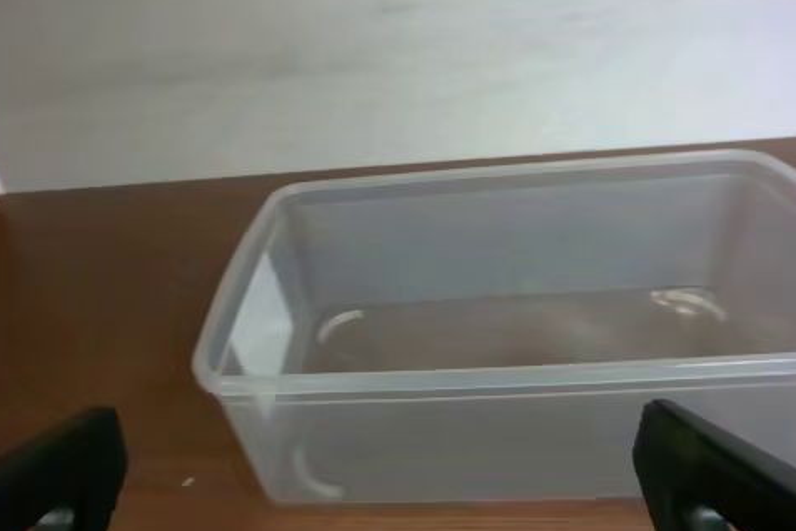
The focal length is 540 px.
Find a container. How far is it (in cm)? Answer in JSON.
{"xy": [461, 311], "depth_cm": 39.5}
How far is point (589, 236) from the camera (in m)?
0.369
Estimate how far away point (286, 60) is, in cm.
58.9
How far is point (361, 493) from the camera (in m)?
0.269
